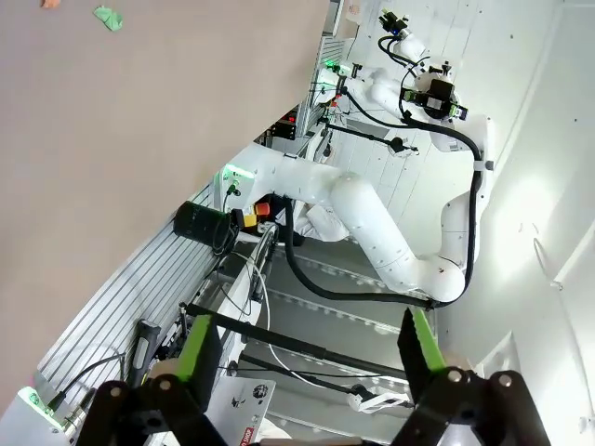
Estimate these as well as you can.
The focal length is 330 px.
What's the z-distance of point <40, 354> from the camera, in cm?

17.9 cm

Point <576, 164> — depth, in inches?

62.0 in

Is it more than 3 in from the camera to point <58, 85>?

yes

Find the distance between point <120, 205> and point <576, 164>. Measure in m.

2.327 m

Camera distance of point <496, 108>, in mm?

2253 mm

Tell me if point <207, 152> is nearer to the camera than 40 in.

yes

